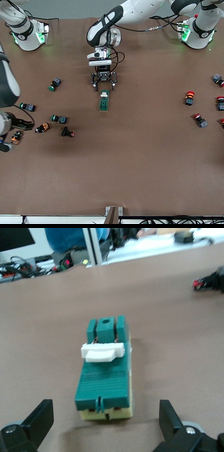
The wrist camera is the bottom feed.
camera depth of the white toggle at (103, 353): 16.6 cm
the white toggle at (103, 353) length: 4.2 cm
